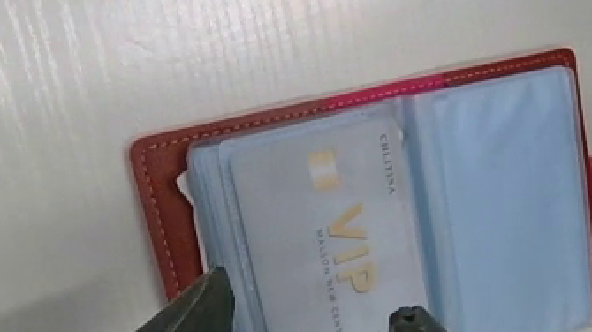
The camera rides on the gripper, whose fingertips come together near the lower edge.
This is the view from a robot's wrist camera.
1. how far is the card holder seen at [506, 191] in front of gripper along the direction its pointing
Approximately 77 mm.
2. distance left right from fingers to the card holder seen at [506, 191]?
For the card holder seen at [506, 191]: 61 mm to the right.
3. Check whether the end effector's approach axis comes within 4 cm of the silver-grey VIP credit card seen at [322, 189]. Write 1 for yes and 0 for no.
1
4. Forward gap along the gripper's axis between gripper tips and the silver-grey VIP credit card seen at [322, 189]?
55 mm ahead.
